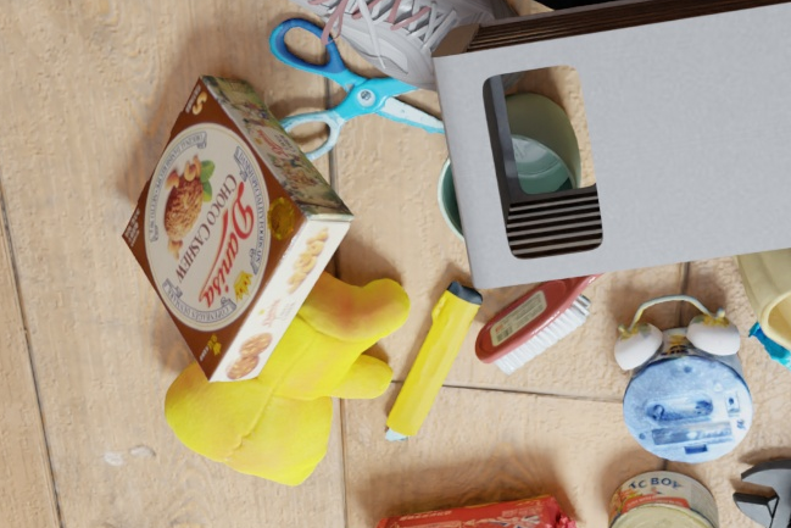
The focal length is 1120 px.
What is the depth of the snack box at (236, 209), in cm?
73.7
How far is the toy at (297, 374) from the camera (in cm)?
80.3
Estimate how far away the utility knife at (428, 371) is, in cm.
82.6
